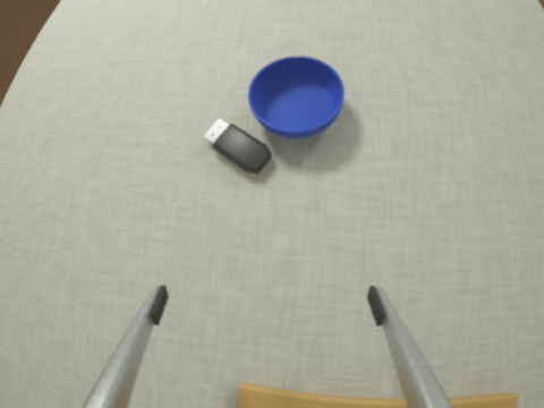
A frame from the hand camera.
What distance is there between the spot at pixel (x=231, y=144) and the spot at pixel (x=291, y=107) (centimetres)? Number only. 4.3
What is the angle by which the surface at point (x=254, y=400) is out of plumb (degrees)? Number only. 90
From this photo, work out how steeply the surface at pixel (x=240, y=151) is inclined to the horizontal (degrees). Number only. 0
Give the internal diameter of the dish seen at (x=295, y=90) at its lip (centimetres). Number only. 5.1
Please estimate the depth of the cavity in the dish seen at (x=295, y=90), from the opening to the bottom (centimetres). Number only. 1.5
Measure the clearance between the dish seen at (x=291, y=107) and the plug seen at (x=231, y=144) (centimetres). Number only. 0.7
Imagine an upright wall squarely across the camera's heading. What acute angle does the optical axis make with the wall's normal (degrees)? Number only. 71
